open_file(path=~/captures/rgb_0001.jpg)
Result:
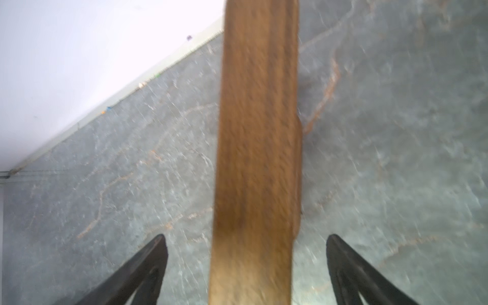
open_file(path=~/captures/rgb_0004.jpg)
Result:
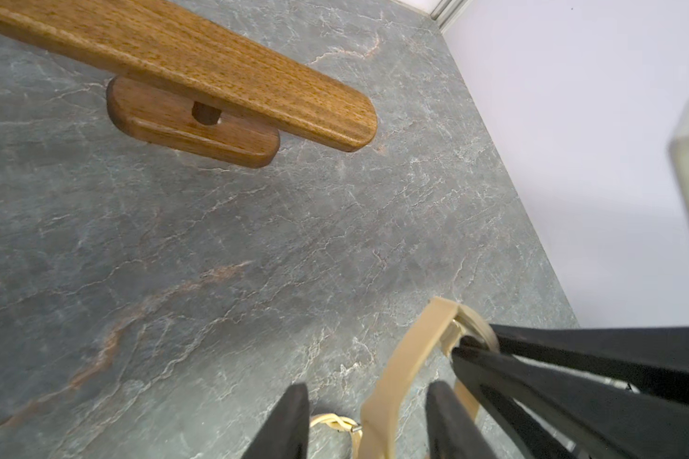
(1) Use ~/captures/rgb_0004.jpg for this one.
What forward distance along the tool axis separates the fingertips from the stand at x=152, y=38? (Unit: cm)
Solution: Approx. 15.3 cm.
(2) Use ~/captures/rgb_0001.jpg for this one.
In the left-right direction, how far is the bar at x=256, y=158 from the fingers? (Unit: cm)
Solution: 0.5 cm to the right, roughly.
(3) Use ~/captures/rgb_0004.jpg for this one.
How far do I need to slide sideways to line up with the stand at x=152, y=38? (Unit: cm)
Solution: My estimate is 12.5 cm to the left.
